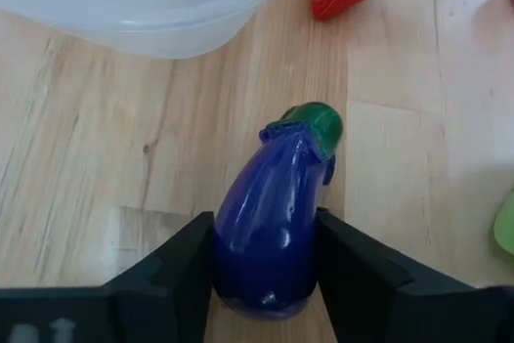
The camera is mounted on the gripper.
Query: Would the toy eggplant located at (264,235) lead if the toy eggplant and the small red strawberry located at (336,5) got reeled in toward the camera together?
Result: yes
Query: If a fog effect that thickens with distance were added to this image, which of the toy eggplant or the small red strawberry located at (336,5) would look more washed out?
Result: the small red strawberry
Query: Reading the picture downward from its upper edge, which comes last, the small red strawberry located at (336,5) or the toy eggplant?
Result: the toy eggplant
